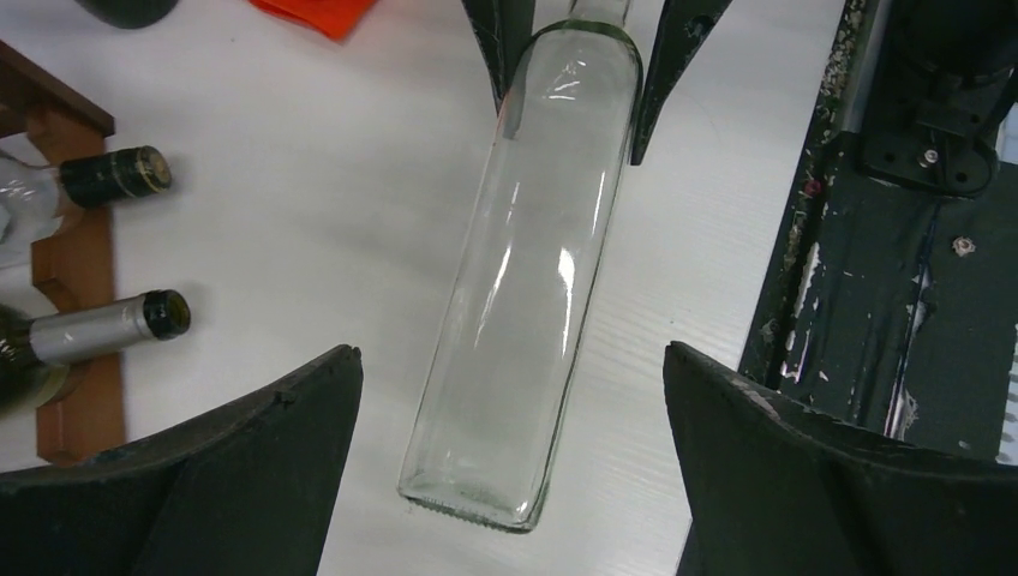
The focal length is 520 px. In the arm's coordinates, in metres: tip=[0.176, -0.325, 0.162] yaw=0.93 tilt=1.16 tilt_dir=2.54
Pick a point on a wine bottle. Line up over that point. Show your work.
Wine bottle: pixel (47, 192)
Spot straight below the gripper: (521, 370)
Offset right in the image ≈ -0.284 m
Offset up in the image ≈ 0.116 m
Image right, in the arm's axes = (cos(yaw), sin(yaw)) = (cos(0.93), sin(0.93)) = (0.598, 0.802)
Image up, in the arm's axes = (-sin(yaw), cos(yaw)) = (-0.802, 0.598)
Move = offset right · image right + offset up · image up = -0.284 · (0.598, 0.802) + 0.116 · (-0.802, 0.598) = (-0.263, -0.158) m
New position = tip + move = (0.176, -0.325) + (-0.263, -0.158) = (-0.087, -0.483) m
Length of the move = √((-0.263)² + (-0.158)²) = 0.307 m
Lined up already (within 0.02 m)? 0.307 ≥ 0.02, so no
